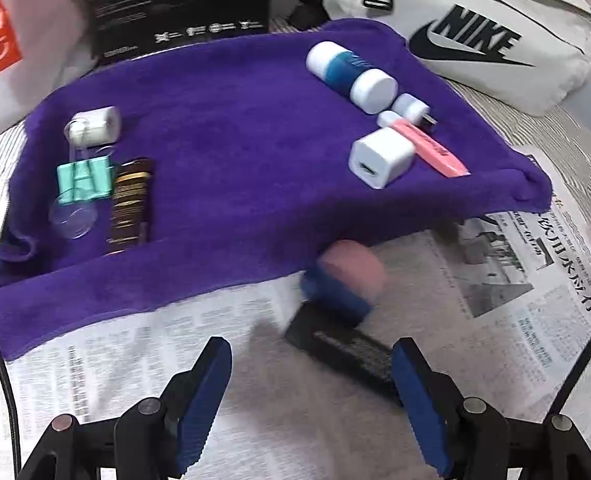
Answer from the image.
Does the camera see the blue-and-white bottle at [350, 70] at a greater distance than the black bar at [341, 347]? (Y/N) Y
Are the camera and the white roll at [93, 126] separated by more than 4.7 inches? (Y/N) Y
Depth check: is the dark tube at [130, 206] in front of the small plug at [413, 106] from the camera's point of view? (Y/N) Y
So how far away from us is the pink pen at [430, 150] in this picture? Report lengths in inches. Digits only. 7.9
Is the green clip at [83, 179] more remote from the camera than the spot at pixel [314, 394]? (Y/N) Y
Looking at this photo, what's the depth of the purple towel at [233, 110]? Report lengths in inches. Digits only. 9.0
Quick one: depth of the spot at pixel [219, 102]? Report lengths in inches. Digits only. 9.2
